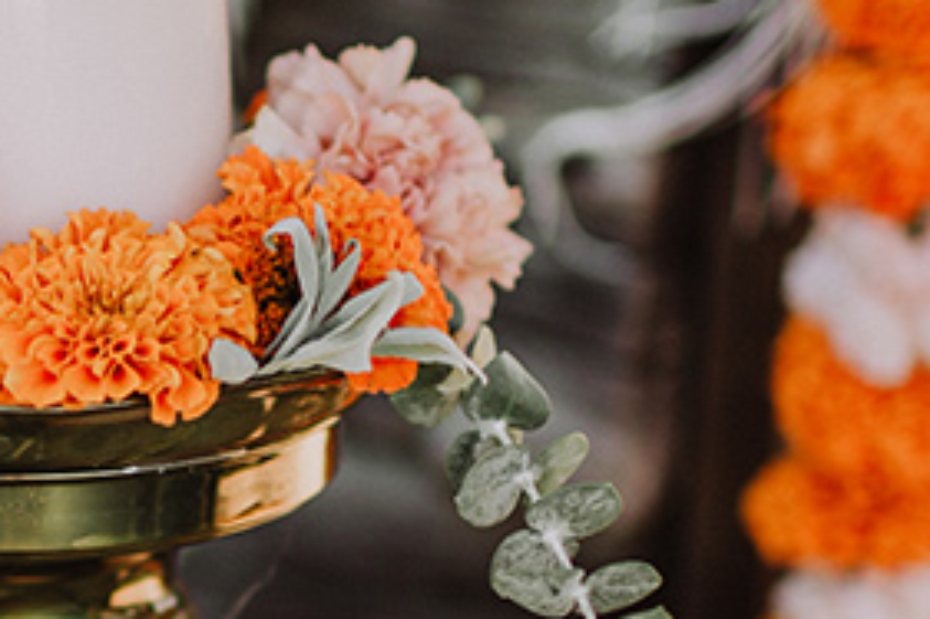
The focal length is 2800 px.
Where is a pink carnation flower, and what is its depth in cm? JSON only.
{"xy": [402, 160], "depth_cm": 48.7}
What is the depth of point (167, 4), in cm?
47.8
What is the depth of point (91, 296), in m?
0.437
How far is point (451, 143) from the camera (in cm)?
49.5
